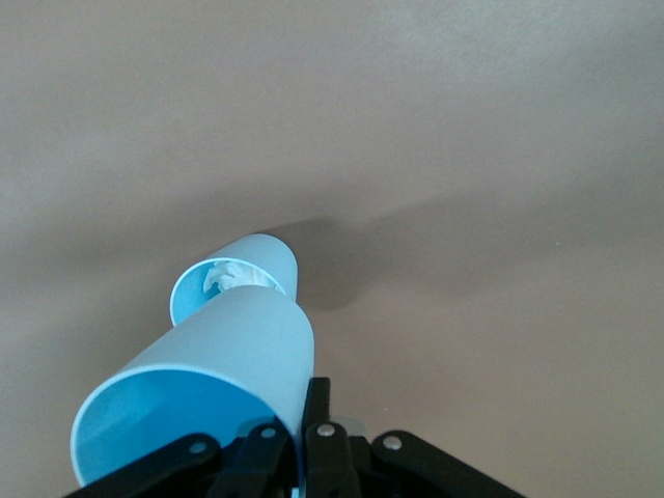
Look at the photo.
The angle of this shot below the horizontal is 70 deg.
